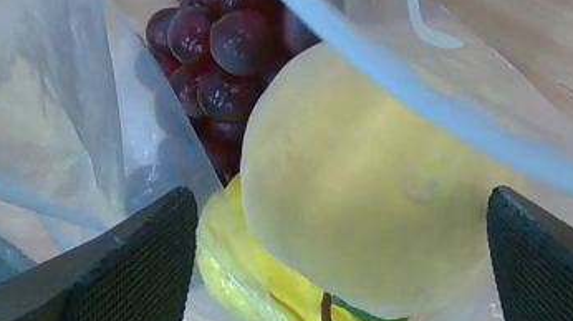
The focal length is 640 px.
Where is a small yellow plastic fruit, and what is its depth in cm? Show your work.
Position in the image: (363, 194)
Edges: (308, 277), (418, 116)
Span in the image = sqrt((418 - 308)^2 + (277 - 116)^2) = 195 px
Physical span: about 4.8 cm
Distance = focal length * physical span / span in the image = 640 * 4.8 / 195 = 15.8 cm
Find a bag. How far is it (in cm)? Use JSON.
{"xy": [65, 134], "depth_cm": 30.8}
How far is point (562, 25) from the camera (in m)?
0.262
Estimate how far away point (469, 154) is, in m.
0.155
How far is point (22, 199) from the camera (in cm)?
31.4
